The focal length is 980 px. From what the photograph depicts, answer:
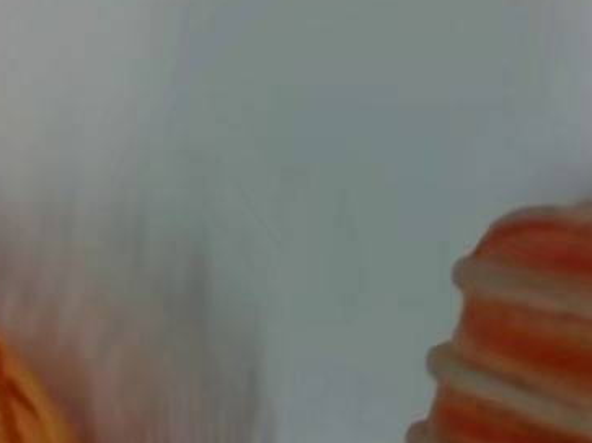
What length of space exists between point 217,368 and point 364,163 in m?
0.075

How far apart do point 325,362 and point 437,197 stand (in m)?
0.055

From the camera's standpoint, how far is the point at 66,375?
319 millimetres

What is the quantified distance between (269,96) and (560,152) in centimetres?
8.9

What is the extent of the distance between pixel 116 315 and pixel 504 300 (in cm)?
14.6

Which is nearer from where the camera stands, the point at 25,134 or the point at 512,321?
the point at 512,321

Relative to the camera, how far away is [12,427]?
27.4 centimetres

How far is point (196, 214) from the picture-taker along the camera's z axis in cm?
29.9

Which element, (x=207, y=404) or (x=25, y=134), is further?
(x=25, y=134)

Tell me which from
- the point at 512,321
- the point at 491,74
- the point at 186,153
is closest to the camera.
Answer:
the point at 512,321

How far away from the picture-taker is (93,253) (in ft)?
1.045

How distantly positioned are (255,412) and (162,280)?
0.171 ft

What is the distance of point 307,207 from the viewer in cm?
27.8

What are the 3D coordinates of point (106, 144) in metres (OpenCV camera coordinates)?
(-0.061, -0.025, 0.321)

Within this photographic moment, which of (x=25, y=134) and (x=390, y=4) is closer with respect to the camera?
(x=390, y=4)

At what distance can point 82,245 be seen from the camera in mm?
322

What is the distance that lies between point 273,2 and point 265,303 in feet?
0.290

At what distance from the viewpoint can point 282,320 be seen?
0.278 m

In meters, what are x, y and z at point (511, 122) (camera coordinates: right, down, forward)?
(0.054, -0.025, 0.249)

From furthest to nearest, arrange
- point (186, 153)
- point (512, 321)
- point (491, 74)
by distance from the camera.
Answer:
point (186, 153) > point (491, 74) > point (512, 321)

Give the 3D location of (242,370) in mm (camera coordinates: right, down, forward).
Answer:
(-16, 43, 283)

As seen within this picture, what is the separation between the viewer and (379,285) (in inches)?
10.36

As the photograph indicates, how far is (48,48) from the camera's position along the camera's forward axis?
1.117 ft
